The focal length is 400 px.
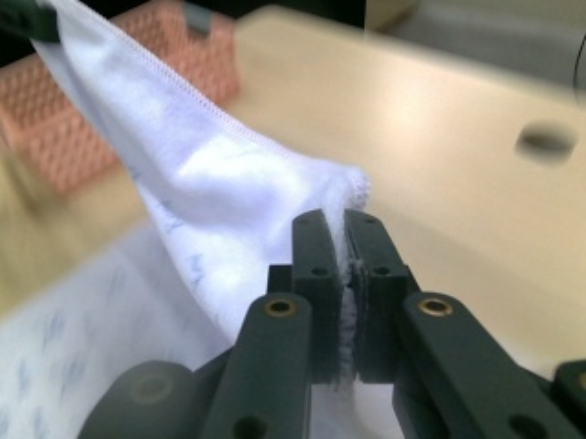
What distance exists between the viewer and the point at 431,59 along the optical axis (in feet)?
1.691

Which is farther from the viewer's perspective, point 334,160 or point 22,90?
point 22,90

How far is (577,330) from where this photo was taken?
10.36 inches

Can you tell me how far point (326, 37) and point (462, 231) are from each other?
0.411m

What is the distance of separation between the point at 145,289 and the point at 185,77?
26.7 centimetres

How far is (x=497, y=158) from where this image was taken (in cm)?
37.9

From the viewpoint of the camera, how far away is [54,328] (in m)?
0.342

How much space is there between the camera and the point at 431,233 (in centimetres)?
33.6

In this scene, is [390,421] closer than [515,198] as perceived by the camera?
Yes

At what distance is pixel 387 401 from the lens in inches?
10.07

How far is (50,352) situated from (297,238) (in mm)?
326

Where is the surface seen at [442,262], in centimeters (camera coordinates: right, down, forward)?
(11.9, 3.4, 31.6)

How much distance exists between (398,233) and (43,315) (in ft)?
1.056

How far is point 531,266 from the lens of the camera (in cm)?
30.0

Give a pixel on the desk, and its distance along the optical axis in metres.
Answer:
(477, 227), 0.331 metres

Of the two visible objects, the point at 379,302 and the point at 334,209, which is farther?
the point at 334,209

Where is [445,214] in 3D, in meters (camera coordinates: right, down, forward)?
(0.134, -0.004, 0.346)

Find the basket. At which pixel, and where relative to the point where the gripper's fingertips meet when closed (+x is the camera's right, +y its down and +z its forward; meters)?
[55, 125], offset (-0.257, -0.107, 0.302)

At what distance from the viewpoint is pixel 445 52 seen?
5.610 feet
